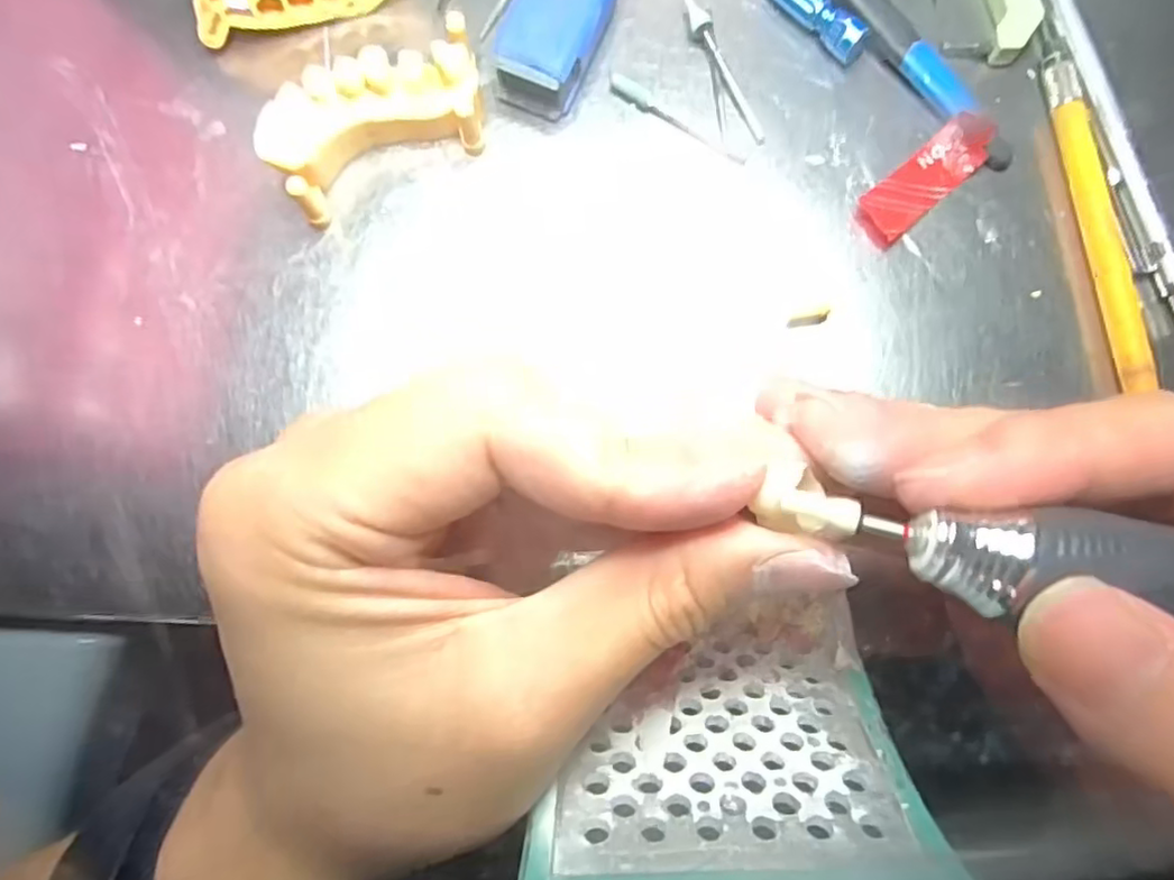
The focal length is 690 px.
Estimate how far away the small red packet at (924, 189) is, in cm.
20.4
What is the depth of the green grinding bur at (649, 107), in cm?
20.4
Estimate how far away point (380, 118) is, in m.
0.179
